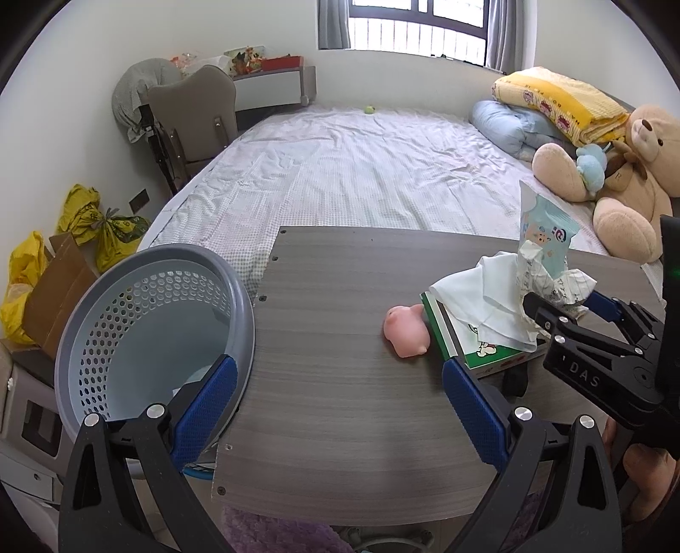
(1) Any idea how wide the pink toy is? Measure in mm.
Solution: 35 mm
(2) Looking at this photo, what's the depth of the cardboard box at 457,340? Measure in mm.
Solution: 177 mm
(3) In this image, which is closer: the pink toy or the grey perforated trash basket?
Solution: the pink toy
